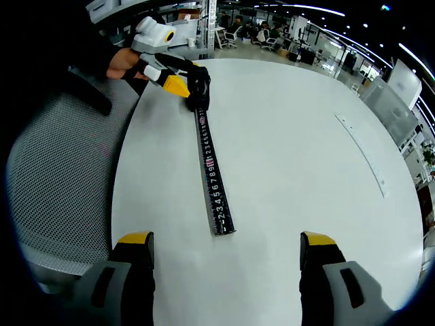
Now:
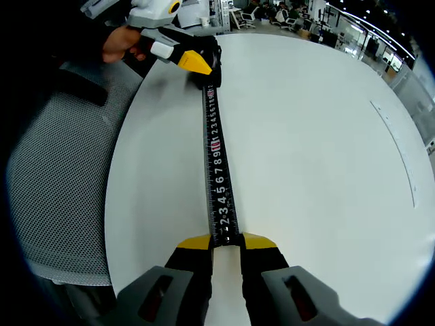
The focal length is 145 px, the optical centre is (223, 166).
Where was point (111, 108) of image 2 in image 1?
[114, 118]
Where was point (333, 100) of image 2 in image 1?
[300, 115]
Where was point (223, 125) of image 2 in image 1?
[211, 138]
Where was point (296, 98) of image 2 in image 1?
[268, 117]
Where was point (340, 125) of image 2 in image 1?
[304, 136]
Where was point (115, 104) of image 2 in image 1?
[118, 115]
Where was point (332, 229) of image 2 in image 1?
[299, 211]
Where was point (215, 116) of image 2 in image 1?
[205, 131]
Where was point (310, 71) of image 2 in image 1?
[283, 92]
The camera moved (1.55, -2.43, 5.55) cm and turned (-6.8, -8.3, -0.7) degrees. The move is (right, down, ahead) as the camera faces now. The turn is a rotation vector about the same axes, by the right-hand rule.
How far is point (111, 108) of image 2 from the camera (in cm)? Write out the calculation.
Same point in image 1: (114, 118)
Lens distortion: too large to triangulate
Estimated depth ≈ 20.8 cm
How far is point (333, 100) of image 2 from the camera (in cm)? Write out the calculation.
Same point in image 1: (300, 115)
Lens distortion: too large to triangulate
Estimated depth ≈ 19.4 cm
